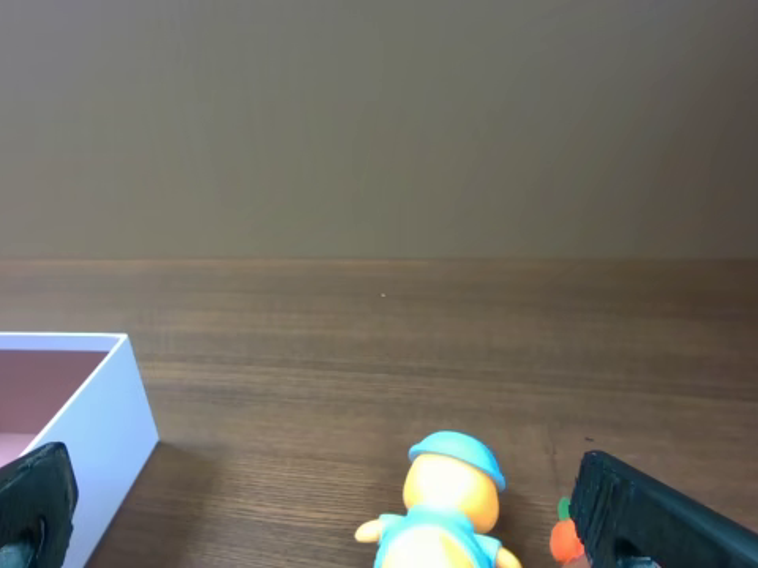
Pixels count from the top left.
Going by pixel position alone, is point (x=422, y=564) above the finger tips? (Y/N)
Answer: N.
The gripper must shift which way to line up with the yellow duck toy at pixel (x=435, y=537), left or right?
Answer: Relative to the gripper, the yellow duck toy at pixel (x=435, y=537) is on the right.
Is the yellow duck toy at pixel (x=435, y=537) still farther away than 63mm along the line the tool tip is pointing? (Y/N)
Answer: Y
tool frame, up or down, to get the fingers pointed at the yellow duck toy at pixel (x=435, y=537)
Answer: In the gripper frame, pointing straight at the yellow duck toy at pixel (x=435, y=537) requires the gripper to move down.
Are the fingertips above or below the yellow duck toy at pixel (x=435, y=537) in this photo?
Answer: The fingertips appear above the yellow duck toy at pixel (x=435, y=537) in the photo.
